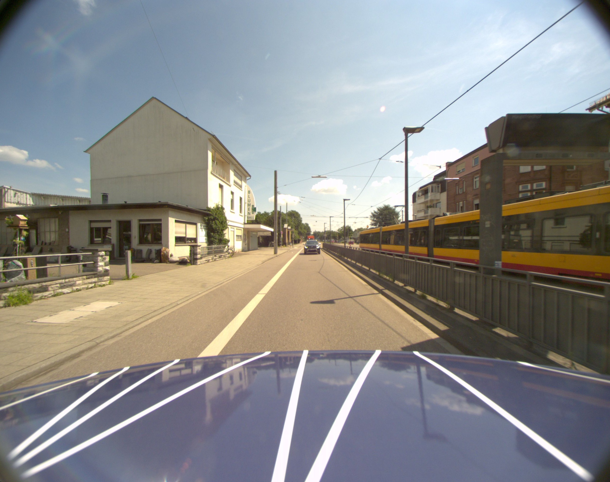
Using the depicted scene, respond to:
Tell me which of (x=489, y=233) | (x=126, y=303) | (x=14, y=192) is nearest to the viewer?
(x=489, y=233)

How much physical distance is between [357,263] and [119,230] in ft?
48.1

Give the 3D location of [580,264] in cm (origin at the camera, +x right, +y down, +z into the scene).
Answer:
(886, 68, 691)

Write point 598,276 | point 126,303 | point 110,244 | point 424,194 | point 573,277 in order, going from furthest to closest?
point 424,194
point 110,244
point 573,277
point 598,276
point 126,303

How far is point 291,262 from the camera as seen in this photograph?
52.7 ft

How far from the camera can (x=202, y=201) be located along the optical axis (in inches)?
692

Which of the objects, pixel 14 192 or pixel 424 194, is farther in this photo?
pixel 424 194

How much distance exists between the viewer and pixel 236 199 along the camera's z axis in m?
24.2

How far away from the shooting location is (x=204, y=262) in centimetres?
1304

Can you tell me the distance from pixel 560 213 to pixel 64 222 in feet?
82.9

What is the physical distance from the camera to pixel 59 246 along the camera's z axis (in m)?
13.9

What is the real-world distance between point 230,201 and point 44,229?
12.9 metres

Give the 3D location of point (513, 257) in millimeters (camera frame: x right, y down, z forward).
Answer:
(8890, 589, 9179)

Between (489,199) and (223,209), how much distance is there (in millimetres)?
19964

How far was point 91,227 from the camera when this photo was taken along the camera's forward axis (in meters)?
13.5

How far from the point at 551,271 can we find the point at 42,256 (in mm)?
27102

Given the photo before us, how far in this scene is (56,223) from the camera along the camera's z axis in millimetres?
14110

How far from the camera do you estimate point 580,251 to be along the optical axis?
7.20m

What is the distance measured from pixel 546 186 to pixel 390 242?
54.2 ft

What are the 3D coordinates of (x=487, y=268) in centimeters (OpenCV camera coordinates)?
(284, 39, 336)

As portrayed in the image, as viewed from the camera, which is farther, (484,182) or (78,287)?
(78,287)

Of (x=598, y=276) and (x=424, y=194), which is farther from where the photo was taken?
(x=424, y=194)

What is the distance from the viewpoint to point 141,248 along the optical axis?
12864 mm
